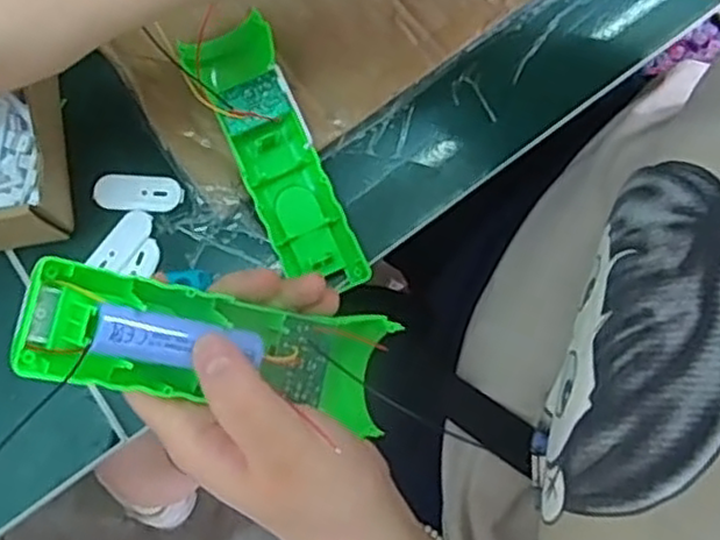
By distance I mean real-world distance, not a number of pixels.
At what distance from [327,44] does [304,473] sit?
251 millimetres

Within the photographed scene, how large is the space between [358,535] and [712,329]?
0.144 meters

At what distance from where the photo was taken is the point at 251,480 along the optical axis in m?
0.281

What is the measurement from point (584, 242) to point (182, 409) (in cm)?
24.9

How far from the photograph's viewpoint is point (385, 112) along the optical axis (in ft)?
1.415

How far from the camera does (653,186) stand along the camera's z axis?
0.307m

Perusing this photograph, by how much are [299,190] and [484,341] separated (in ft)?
0.453

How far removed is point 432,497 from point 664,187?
0.246 metres

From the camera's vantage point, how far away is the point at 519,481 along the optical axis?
417mm

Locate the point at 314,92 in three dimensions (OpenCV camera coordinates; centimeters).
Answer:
(-2.7, -10.3, 42.4)

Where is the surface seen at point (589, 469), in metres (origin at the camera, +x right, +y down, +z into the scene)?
(0.079, 0.069, 0.288)

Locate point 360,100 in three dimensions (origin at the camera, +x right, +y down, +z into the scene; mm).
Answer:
(-1, -99, 430)

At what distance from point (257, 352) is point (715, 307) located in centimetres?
16.1

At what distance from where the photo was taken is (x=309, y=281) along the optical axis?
0.322 meters

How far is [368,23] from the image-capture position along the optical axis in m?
0.430

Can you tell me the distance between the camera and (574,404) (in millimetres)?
305

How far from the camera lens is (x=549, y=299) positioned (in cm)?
43.6

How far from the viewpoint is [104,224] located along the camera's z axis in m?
0.407
